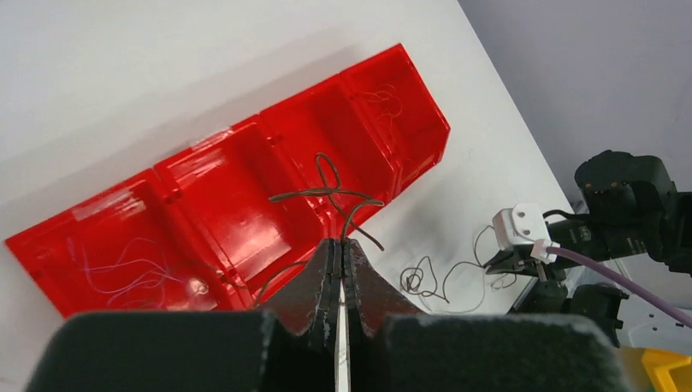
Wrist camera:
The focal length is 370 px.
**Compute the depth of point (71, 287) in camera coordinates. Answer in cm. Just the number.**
32.9

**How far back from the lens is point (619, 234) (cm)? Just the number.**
39.3

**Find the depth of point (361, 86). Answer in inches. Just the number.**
20.0

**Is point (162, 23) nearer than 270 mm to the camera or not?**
No

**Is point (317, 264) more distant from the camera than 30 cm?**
No

